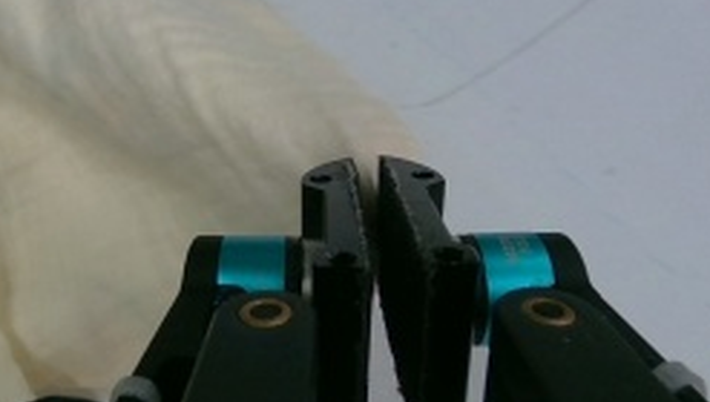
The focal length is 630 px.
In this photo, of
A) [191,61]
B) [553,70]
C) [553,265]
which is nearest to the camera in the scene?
[553,265]

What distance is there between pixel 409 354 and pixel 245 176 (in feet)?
0.306

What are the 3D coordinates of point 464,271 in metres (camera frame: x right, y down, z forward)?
(0.014, 0.009, 0.081)

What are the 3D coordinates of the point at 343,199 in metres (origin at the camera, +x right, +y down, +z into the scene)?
(-0.002, 0.000, 0.098)

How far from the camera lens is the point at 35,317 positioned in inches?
6.83

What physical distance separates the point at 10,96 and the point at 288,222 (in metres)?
0.100

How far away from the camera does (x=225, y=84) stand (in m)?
0.166

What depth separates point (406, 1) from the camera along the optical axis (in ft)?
0.803

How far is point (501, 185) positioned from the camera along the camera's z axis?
0.214 meters

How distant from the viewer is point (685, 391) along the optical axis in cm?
6.5

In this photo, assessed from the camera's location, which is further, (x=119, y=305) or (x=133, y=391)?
(x=119, y=305)

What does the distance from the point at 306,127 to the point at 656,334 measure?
12.5 cm

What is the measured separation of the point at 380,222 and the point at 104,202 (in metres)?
0.106

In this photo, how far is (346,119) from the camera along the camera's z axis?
0.531 feet

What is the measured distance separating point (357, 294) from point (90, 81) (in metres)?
0.130

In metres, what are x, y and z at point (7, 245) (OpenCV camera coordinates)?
(-0.104, 0.013, 0.178)

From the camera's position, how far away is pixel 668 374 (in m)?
0.067

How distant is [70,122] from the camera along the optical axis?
0.185 metres

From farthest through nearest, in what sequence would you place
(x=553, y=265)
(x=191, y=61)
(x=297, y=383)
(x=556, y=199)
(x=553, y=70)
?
(x=553, y=70)
(x=556, y=199)
(x=191, y=61)
(x=553, y=265)
(x=297, y=383)

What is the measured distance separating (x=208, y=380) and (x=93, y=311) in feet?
0.436

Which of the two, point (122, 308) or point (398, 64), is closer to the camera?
point (122, 308)

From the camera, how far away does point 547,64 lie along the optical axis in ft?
0.782

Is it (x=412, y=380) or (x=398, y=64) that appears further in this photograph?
(x=398, y=64)
